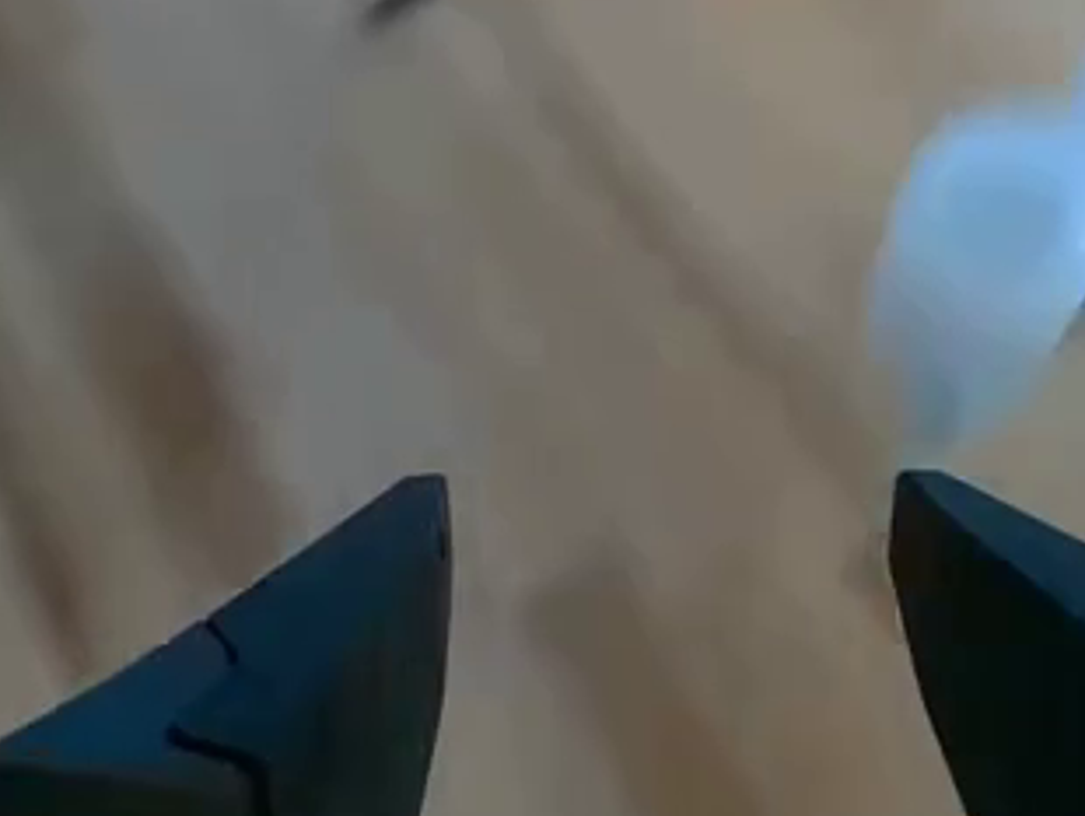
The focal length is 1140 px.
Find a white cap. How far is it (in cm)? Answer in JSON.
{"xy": [1006, 215], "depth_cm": 16.8}
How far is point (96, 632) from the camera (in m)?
0.359
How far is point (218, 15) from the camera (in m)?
0.466
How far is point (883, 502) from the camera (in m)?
0.357
